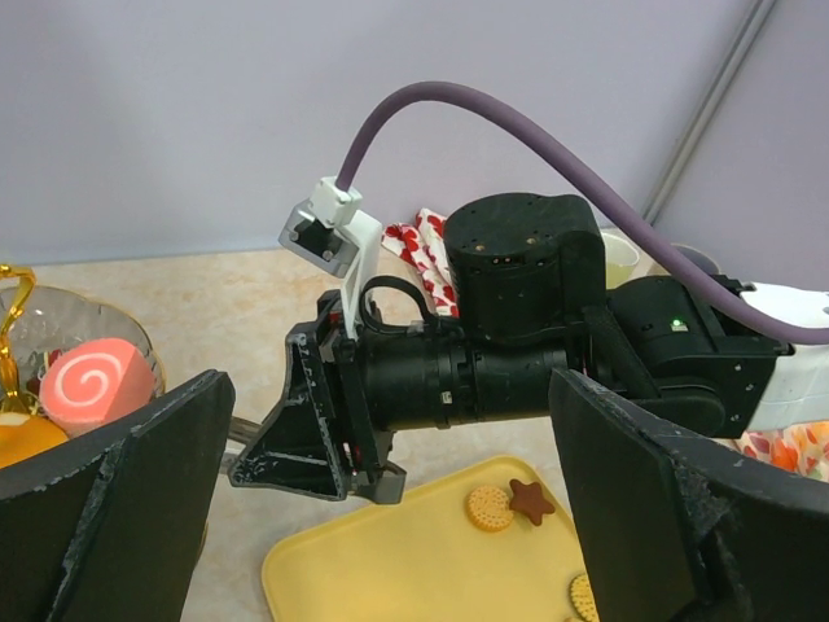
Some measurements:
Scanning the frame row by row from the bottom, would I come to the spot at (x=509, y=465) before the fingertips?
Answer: Yes.
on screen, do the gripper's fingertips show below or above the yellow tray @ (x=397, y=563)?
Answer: Above.
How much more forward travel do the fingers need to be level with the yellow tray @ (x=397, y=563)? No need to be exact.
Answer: 3 in.
